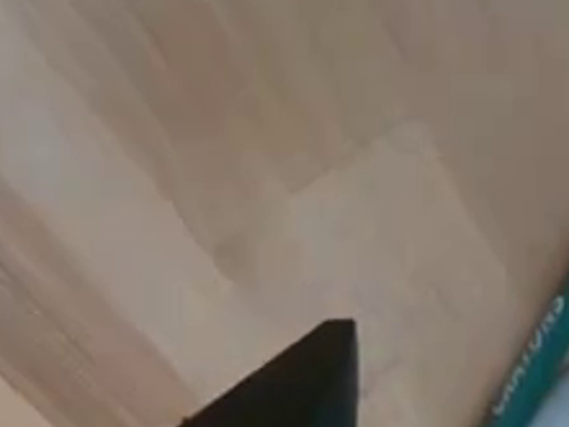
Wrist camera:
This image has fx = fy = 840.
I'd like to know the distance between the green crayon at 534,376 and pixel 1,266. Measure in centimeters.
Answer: 11.1 centimeters
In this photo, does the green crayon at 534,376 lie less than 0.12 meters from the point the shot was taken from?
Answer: nope
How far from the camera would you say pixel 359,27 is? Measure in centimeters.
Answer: 15.1 centimeters
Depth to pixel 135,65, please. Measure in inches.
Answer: 5.9 inches
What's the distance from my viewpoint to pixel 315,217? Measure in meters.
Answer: 0.165 meters
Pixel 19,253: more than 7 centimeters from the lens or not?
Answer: yep
